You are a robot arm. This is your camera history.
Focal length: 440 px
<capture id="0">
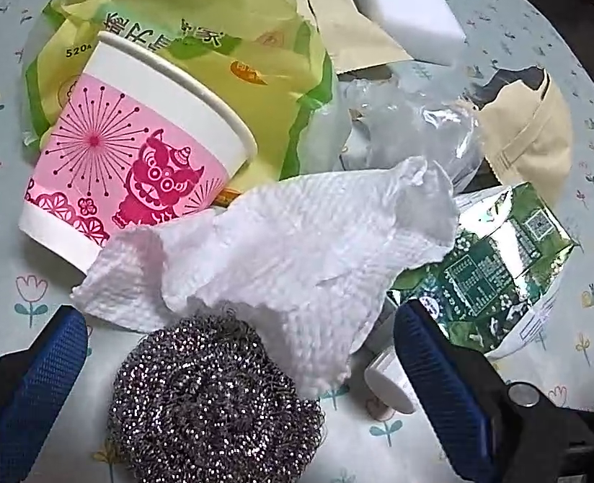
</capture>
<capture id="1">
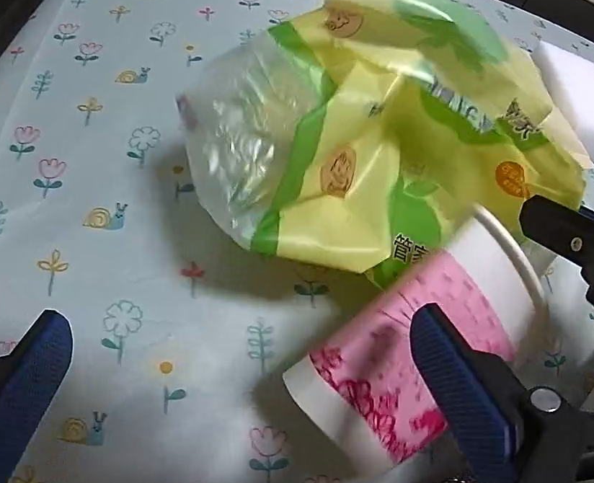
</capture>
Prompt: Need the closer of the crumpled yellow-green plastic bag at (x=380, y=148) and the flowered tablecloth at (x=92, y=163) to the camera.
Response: the crumpled yellow-green plastic bag

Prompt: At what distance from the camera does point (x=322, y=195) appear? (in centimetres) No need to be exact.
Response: approximately 15 centimetres

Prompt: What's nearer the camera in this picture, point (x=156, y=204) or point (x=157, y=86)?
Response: point (x=156, y=204)

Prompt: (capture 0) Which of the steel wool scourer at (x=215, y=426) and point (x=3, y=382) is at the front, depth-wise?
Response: point (x=3, y=382)

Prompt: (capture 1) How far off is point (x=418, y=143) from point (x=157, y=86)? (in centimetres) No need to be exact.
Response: approximately 16 centimetres

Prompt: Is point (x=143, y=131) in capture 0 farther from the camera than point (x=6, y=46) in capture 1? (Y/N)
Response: N

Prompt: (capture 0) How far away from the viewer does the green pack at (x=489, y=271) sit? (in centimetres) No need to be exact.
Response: approximately 20 centimetres

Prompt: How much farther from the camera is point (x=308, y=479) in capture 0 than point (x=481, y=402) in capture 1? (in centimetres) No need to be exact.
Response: 8 centimetres

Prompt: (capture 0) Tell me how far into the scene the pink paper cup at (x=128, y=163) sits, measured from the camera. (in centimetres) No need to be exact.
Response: approximately 15 centimetres

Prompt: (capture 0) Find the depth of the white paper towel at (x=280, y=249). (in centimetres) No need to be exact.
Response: approximately 16 centimetres

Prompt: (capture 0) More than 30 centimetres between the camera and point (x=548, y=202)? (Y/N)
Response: N

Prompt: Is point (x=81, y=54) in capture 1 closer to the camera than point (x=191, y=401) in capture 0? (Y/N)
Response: N

